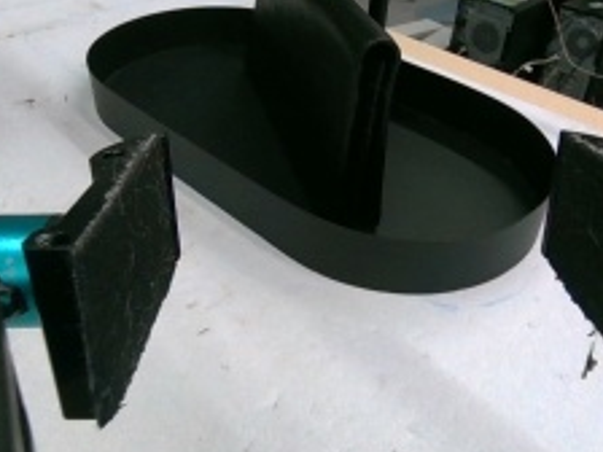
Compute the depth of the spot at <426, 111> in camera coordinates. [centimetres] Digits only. 35.7
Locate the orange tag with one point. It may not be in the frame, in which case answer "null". null
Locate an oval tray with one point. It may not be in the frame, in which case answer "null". <310, 221>
